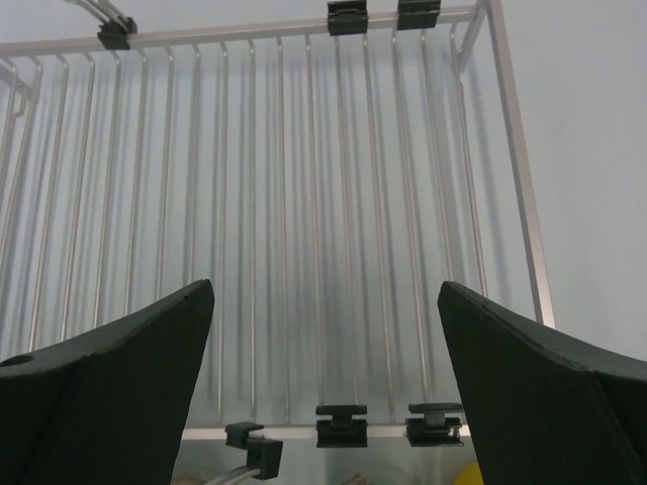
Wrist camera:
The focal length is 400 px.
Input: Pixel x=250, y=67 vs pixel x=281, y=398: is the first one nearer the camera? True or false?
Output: false
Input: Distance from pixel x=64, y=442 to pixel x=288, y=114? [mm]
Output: 334
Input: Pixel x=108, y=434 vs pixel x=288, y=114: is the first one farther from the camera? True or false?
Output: false
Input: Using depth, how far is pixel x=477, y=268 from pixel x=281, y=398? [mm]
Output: 188
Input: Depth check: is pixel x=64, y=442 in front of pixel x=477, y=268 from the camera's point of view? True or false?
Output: true
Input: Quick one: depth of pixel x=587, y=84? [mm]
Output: 350
